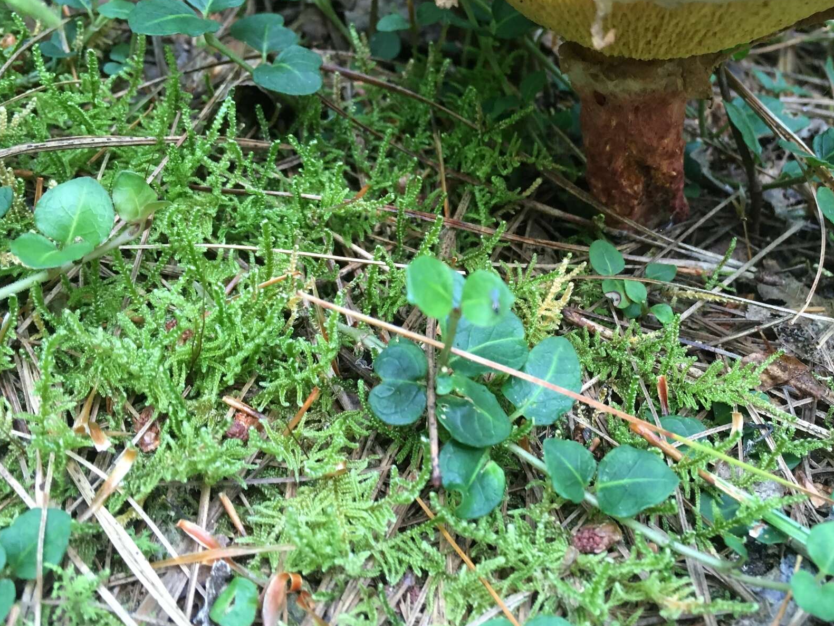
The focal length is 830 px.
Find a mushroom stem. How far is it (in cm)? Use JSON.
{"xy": [636, 127], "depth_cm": 15.0}
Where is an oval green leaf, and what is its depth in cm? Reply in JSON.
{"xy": [168, 19], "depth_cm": 14.2}
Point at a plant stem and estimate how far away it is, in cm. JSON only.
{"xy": [700, 555], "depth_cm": 10.6}
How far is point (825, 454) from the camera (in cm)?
12.5
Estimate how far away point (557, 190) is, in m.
0.165
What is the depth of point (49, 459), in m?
0.107
